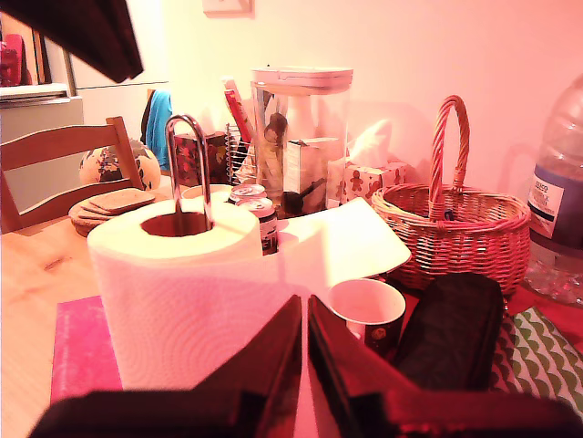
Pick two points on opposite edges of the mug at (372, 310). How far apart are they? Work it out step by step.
Actual span: about 8.1 cm
Opposite edges: (339, 282), (399, 332)
Span in the image = sqrt((399 - 339)^2 + (332 - 282)^2) = 78 px
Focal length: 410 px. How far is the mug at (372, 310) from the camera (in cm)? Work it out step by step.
Distance = focal length * actual span / span in the image = 410 * 8.1 / 78 = 42.6 cm
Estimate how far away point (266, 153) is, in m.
0.851
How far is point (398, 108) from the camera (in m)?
0.741
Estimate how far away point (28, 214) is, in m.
0.772
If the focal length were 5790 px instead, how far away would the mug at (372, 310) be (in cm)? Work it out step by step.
Distance = focal length * actual span / span in the image = 5790 * 8.1 / 78 = 601.3 cm
